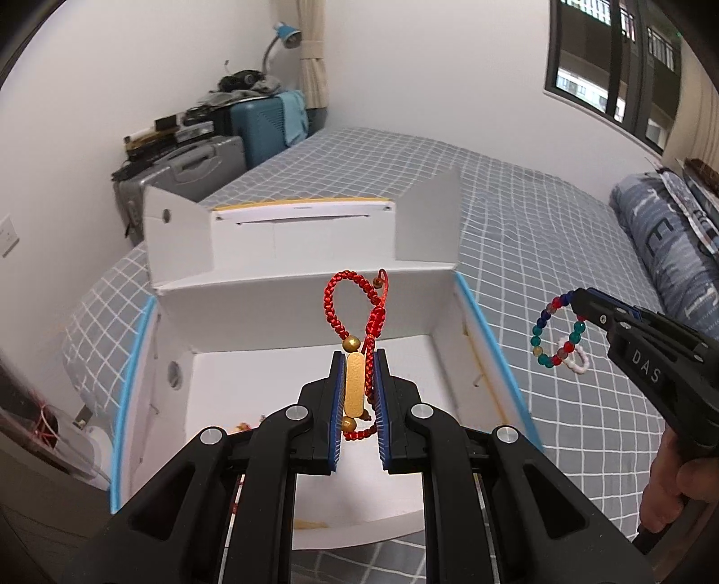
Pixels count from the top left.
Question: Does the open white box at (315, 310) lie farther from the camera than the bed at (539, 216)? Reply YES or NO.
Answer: NO

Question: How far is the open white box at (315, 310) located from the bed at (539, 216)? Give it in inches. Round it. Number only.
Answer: 32

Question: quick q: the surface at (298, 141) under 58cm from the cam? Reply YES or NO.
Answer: NO

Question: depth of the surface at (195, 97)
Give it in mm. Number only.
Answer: 717

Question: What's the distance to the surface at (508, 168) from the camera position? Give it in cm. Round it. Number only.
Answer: 92

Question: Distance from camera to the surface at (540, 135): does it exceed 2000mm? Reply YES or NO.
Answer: NO

